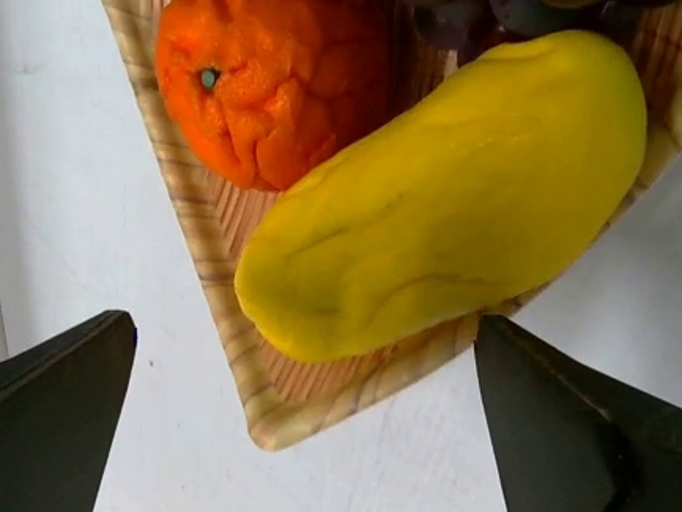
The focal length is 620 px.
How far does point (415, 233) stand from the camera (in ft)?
0.41

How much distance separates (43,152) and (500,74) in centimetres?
29.2

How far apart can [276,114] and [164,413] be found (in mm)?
261

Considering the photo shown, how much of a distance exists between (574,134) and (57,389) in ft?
0.34

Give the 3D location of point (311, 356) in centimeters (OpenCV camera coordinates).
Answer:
(-0.7, 2.3, 13.9)

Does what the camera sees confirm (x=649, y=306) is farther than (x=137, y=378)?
No

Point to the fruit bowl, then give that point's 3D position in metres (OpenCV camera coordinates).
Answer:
(304, 402), at (-0.011, 0.046, 0.193)

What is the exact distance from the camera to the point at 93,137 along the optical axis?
0.983ft

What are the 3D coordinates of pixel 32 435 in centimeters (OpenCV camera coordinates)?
(-5.1, 3.0, 10.1)

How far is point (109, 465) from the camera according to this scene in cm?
43.1

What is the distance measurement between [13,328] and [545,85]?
0.44 m

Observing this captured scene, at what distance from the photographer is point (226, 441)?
32.9cm

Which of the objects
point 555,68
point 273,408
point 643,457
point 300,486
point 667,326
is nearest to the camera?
point 643,457

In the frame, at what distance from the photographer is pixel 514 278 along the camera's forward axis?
12.9 cm

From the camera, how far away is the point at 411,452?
0.25 m

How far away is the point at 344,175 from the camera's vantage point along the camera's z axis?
0.13 m

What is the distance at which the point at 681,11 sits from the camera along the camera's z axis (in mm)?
125

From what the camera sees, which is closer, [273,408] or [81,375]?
[81,375]
